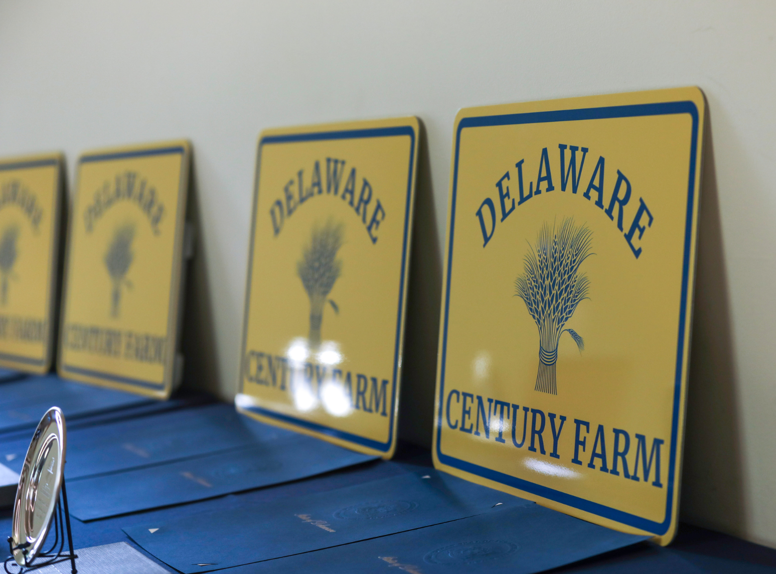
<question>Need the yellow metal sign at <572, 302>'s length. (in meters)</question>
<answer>close to 0.44m</answer>
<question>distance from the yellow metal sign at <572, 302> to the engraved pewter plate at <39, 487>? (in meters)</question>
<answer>Straight line: 0.58m.</answer>
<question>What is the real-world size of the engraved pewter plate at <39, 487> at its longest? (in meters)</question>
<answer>That's around 0.15m.</answer>
